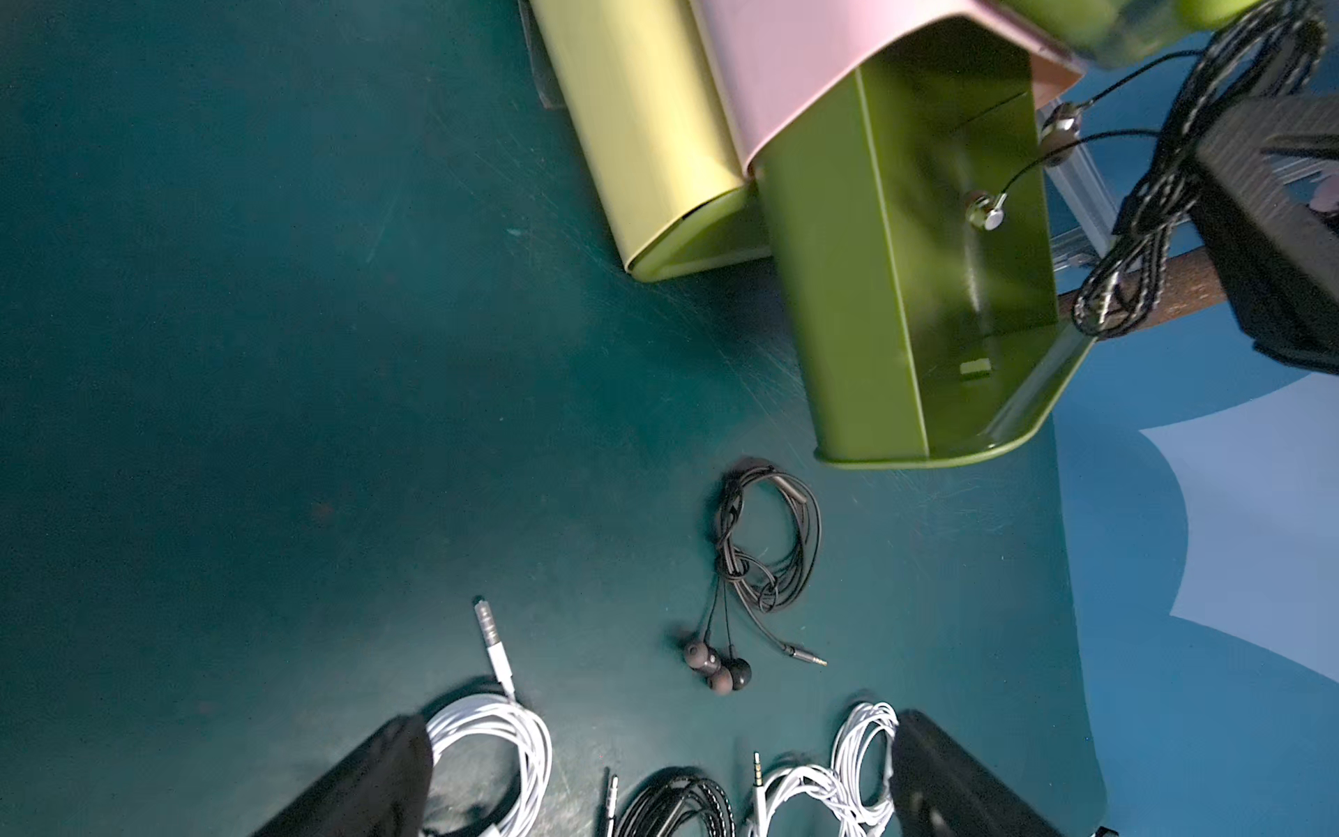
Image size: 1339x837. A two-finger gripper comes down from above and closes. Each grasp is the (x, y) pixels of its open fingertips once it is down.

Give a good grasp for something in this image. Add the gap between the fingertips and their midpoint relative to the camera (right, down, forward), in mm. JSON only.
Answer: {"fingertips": [[648, 647], [767, 681]], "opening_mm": 80, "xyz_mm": [25, 100, 226]}

